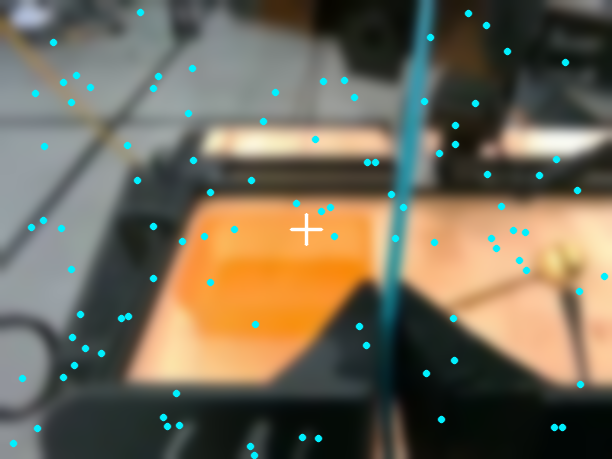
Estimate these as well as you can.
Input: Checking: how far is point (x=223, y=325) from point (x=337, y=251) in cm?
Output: ~14.8 cm
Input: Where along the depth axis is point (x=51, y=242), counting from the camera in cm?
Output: Maybe 176.9 cm.
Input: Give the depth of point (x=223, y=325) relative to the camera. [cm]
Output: I'd say 42.2 cm.
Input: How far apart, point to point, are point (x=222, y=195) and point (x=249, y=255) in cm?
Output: ~11.3 cm
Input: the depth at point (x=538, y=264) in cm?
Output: Its depth is about 44.5 cm.
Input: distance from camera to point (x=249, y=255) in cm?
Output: Around 49.6 cm.
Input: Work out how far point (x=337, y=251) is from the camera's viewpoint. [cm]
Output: Looks like 47.6 cm.
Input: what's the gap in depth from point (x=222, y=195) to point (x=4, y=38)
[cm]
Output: Close to 300.5 cm.
